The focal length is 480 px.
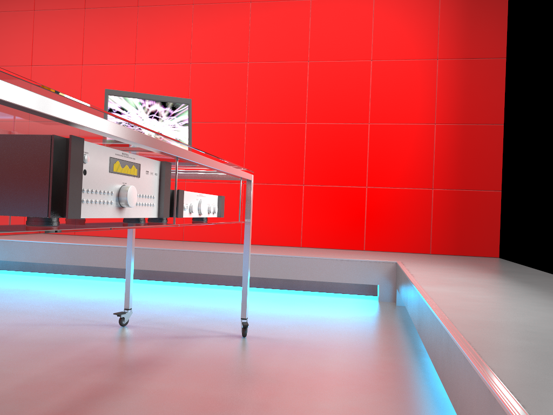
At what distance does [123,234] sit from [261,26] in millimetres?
2100

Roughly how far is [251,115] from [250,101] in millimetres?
122

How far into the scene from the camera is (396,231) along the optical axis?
3716mm

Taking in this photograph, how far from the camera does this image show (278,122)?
12.8 ft

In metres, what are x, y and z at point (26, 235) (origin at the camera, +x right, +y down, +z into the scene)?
(-2.07, 0.23, 3.96)

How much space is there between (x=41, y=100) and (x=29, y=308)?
1993 mm

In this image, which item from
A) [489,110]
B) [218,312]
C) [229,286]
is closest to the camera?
[218,312]

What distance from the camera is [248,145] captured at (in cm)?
394

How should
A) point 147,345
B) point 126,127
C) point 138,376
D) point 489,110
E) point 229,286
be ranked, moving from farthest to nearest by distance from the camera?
point 489,110 > point 229,286 > point 147,345 > point 138,376 > point 126,127

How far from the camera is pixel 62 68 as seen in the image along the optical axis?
4248 mm

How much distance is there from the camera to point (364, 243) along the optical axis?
148 inches

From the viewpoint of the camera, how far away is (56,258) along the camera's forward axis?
334cm

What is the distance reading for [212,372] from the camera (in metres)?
1.54

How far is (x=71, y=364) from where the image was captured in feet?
5.11

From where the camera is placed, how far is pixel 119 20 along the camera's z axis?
4160 mm

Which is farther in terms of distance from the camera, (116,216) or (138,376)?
(138,376)

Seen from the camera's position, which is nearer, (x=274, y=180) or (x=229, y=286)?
(x=229, y=286)

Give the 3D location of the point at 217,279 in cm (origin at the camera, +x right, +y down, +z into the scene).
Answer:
(-41, 50, 334)

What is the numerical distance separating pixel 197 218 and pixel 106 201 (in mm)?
720

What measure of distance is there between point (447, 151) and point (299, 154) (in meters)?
1.14

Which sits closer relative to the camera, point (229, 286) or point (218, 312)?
point (218, 312)

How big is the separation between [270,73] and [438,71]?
1.32 metres

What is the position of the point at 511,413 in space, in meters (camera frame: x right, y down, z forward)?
(0.33, 0.29, 0.67)
